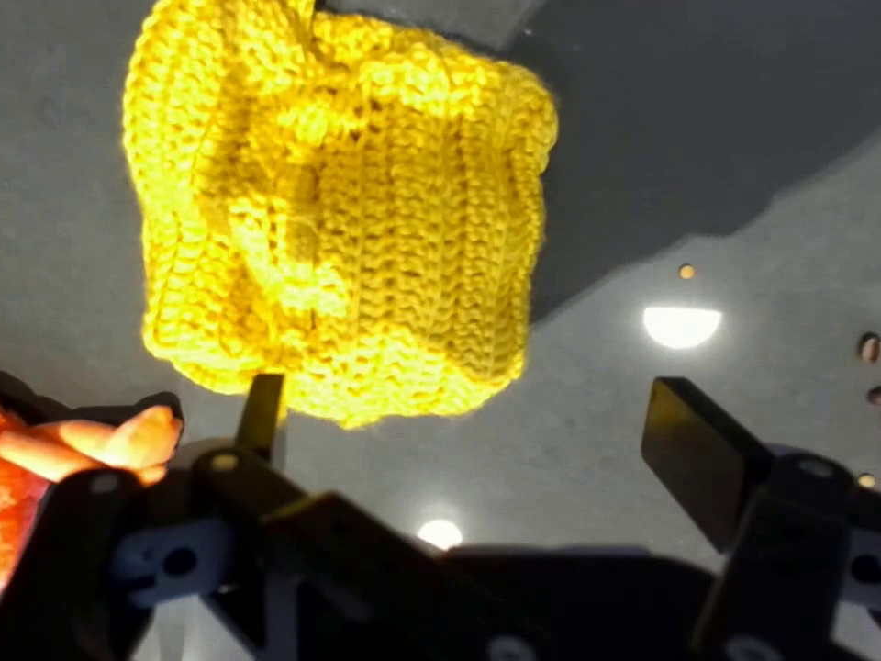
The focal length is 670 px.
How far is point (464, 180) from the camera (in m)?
0.24
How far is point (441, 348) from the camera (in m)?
0.24
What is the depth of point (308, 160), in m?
0.25
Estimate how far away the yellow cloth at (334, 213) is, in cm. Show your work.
Actual size ≈ 15.6 cm
Opposite edges: (135, 184), (539, 244)
Size in the image = √((539 − 135)² + (244 − 184)²) = 408 px
Depth = focal length × actual size / size in the image = 670 × 15.6 / 408 = 25.6 cm
